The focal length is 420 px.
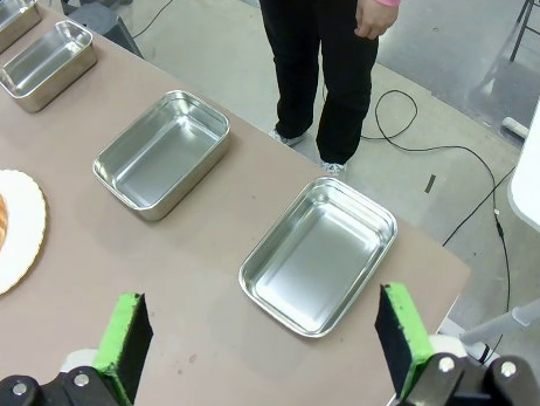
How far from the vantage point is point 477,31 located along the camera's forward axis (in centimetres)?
202.9

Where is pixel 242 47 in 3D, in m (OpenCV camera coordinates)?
(-0.132, -0.780, 2.024)

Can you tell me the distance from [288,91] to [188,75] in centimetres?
74.1

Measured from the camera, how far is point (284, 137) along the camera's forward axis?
5.502 ft

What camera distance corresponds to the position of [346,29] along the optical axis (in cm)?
96.8

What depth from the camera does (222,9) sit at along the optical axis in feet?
7.14

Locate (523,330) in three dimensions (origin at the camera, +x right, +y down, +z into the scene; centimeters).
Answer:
(93.6, 47.5, 132.0)

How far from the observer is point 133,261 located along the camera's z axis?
1.814 feet

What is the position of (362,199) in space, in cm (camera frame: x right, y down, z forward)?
(11.9, -0.4, 53.4)

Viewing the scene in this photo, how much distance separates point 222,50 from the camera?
202.1 cm

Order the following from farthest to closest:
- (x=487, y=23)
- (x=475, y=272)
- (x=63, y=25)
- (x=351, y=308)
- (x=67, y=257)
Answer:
(x=487, y=23), (x=475, y=272), (x=63, y=25), (x=67, y=257), (x=351, y=308)

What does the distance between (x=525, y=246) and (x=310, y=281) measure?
1.34 metres

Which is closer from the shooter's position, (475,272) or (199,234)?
(199,234)

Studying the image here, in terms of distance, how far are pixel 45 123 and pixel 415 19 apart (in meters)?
2.04

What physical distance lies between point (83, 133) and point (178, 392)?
1.444ft

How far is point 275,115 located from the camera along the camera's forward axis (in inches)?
71.43

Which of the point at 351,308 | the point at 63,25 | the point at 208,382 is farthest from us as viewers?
the point at 63,25

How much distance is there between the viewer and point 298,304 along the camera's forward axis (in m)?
0.53

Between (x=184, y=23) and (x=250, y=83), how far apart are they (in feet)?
2.02

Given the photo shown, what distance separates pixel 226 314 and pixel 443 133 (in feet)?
4.96

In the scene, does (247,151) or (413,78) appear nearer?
(247,151)

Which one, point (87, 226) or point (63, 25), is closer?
point (87, 226)

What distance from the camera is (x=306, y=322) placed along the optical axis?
514 mm
